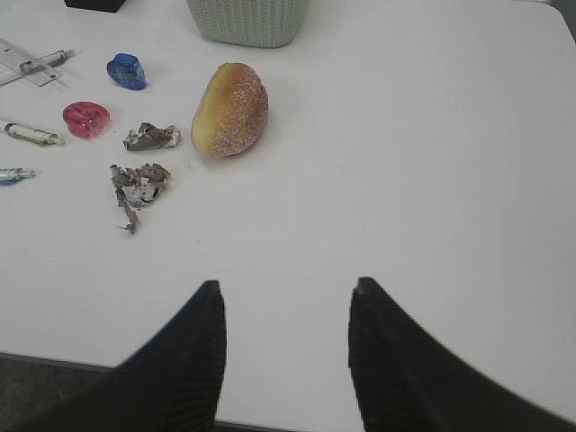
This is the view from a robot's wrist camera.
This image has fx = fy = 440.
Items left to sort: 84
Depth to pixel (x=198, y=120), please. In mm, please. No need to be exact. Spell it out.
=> four hundred nine millimetres
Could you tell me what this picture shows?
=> A white tabletop seen from above, with a brown bread-like object, a grey-green container at the top edge, some crumpled scraps, pen-like items and small red and blue objects, and two dark gripper fingers at the bottom.
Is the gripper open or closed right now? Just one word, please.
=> Open
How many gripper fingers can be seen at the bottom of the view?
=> There are two gripper fingers.
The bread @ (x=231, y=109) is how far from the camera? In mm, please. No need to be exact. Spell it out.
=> four hundred three millimetres
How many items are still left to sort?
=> There are 84 items left to sort.
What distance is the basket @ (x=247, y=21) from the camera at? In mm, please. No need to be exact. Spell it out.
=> five hundred eleven millimetres
